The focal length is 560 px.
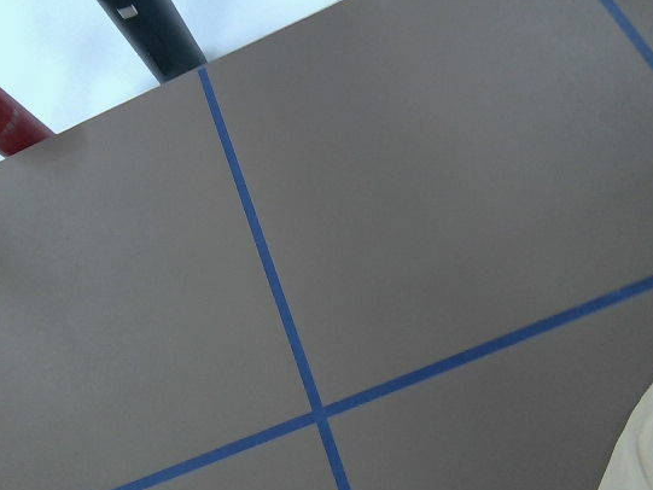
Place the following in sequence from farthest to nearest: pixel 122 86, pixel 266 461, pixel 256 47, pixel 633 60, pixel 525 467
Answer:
pixel 122 86 → pixel 256 47 → pixel 633 60 → pixel 266 461 → pixel 525 467

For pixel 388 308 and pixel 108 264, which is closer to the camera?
pixel 388 308

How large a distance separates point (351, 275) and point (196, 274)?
0.15 meters

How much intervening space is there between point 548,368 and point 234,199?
330mm

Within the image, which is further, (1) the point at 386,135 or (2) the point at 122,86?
(2) the point at 122,86

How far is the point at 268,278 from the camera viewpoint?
1.761ft

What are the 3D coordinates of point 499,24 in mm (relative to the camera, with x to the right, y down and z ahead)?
(175, -224, 583)

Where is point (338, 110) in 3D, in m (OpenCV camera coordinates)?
(0.012, -0.139, 0.586)

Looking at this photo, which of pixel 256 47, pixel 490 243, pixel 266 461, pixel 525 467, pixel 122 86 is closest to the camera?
pixel 525 467

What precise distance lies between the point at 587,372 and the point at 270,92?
1.344 ft

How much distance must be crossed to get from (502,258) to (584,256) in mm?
66

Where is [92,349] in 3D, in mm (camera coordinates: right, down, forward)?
(-231, 103, 543)

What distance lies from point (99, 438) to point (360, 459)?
24.4 centimetres

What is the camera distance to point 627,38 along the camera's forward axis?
21.68 inches

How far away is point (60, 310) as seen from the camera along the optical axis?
566mm

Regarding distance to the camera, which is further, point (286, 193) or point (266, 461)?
point (286, 193)

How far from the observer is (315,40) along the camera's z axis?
622mm

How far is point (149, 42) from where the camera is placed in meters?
0.65

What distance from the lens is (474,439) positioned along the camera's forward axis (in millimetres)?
453

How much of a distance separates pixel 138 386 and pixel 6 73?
588 millimetres

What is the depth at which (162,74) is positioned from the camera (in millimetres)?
710

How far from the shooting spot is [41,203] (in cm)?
61.8

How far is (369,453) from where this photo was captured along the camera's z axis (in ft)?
1.52
